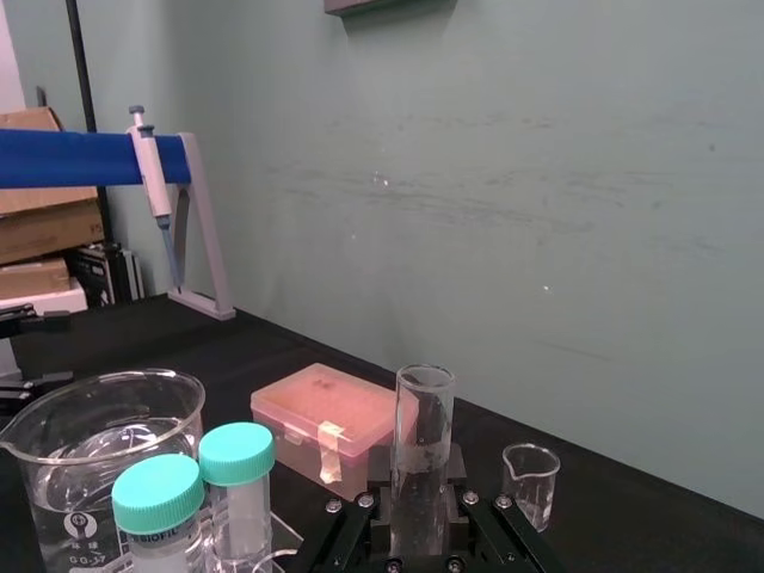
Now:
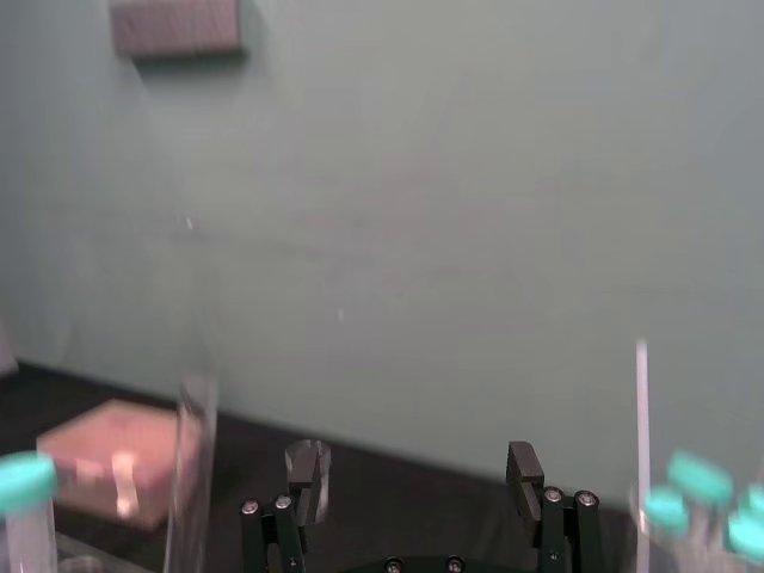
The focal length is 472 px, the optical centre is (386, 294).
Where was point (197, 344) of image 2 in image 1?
[386, 306]
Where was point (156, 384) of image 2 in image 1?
[345, 342]
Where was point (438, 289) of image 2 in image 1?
[678, 264]
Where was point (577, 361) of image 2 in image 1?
out of view
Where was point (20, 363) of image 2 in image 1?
[236, 308]
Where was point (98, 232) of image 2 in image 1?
[302, 192]
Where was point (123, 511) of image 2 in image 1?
[325, 478]
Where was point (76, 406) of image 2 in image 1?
[282, 358]
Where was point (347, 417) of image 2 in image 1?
[541, 402]
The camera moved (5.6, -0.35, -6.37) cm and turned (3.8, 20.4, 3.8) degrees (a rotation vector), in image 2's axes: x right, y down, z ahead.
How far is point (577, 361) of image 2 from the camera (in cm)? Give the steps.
Same point in image 1: out of view, so can't triangulate
Depth ≈ 69.6 cm
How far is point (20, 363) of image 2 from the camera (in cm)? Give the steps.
Same point in image 1: (236, 308)
Lens distortion: small
With the camera's turn undone = (236, 308) rotated by (-3.8, -20.4, -3.8) degrees = (18, 365)
Parallax in x = 18 - 20 = -2 px, too small to triangulate
Depth ≈ 69.0 cm
